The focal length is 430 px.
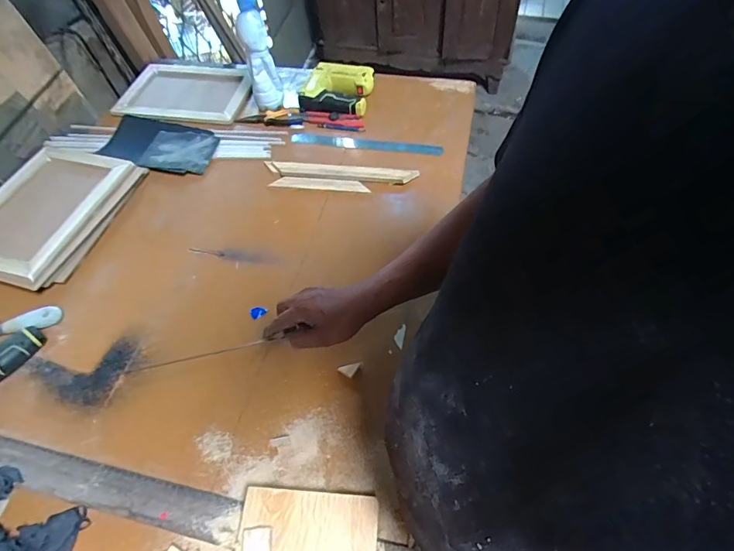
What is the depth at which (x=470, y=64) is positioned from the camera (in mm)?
2089

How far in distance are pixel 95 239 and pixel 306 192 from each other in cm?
38.7

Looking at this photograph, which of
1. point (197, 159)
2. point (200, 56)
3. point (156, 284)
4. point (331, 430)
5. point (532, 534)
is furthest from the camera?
point (200, 56)

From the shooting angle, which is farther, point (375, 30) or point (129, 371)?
point (375, 30)

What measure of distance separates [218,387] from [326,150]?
52.5cm

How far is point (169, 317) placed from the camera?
0.689m

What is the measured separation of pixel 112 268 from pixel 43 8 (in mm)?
764

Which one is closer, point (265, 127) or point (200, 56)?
point (265, 127)

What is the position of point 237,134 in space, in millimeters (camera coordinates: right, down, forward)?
(-285, -310, 949)

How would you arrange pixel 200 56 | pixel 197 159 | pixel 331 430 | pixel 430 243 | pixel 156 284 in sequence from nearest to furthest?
pixel 430 243 → pixel 331 430 → pixel 156 284 → pixel 197 159 → pixel 200 56

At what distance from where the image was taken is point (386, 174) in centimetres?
84.2

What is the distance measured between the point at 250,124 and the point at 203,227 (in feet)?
1.012

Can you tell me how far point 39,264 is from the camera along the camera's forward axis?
0.706 meters

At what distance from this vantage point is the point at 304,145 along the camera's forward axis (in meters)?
0.914

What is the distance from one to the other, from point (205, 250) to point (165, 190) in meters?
0.176

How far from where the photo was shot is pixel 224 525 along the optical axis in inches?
19.89

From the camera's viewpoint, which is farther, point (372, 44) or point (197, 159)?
point (372, 44)

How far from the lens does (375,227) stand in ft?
2.692

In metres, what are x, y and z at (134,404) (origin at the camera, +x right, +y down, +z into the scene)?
(-0.326, 0.181, 0.606)

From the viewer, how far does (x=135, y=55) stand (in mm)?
1208

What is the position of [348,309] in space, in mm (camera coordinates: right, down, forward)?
(-22, 41, 531)

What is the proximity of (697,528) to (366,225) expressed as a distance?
2.310 feet

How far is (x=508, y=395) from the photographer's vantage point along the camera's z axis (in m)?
0.241
